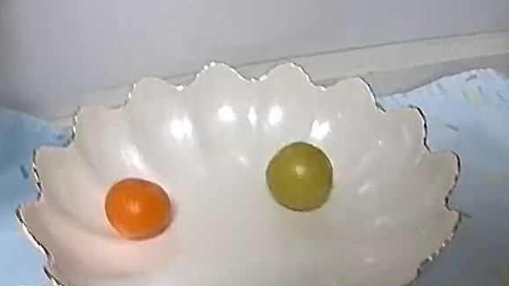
From the camera's view, does putting your hand on the left side of the green fruit seen at x=297, y=177 and pushing move the green fruit seen at x=297, y=177 toward the small orange fruit seen at x=137, y=206?
no
If the aim is to nudge the small orange fruit seen at x=137, y=206 so it ends up nearer the green fruit seen at x=297, y=177, should the gripper contact the small orange fruit seen at x=137, y=206 on its right or left side from the camera's perspective?
left
